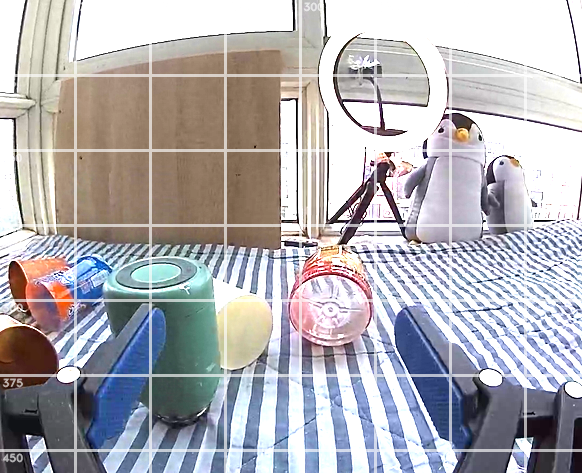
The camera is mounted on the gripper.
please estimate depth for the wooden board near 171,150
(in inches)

I'd estimate 24.1 inches.

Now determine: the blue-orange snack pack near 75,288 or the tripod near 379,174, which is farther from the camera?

The more distant is the tripod.

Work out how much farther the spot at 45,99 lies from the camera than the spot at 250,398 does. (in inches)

About 15.0 inches.

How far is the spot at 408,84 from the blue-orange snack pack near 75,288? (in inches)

Straight line: 27.0 inches.

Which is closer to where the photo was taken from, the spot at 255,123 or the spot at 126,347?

That would be the spot at 126,347.

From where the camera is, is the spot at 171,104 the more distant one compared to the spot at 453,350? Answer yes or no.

Yes

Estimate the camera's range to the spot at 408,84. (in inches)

The spot at 408,84 sits about 23.6 inches away.

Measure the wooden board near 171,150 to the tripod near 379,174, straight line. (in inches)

Best guess: 16.5 inches.

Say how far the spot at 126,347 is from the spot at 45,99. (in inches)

Straight line: 35.1 inches.

